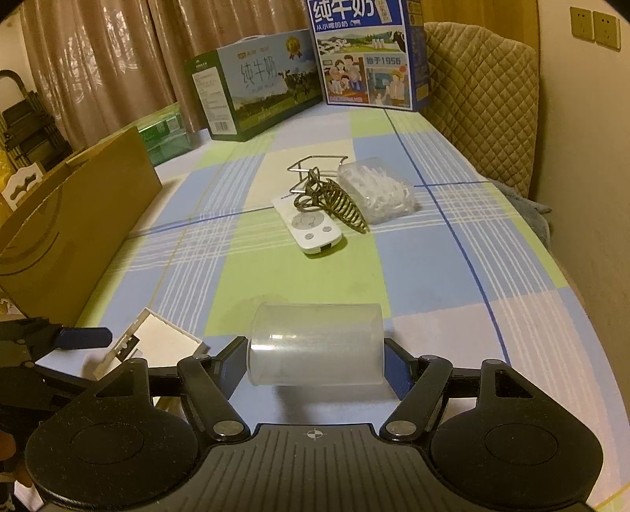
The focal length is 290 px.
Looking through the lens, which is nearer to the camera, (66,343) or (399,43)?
(66,343)

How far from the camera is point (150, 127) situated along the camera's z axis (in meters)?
0.502

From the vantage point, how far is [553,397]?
13.4cm

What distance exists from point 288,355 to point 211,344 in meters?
0.115

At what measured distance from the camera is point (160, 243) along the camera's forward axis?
1.115ft

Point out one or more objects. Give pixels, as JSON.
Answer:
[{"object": "clear bag", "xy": [376, 189]}, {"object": "clear cup", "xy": [315, 343]}]

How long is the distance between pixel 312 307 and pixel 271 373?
0.038m

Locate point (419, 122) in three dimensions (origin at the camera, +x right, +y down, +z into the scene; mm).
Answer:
(194, -279, 470)

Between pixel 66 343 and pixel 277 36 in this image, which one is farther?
pixel 277 36

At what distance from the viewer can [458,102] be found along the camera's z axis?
0.566m

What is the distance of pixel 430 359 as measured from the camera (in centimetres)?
9.5

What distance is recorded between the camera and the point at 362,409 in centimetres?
16.5

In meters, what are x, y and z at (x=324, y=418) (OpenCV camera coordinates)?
(0.006, 0.089, 0.165)

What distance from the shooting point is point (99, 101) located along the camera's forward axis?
117.1 centimetres

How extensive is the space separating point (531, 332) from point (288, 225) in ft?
0.782

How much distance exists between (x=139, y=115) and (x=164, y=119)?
121.1 centimetres

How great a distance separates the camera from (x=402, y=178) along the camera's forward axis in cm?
29.4

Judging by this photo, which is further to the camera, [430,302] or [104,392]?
[430,302]
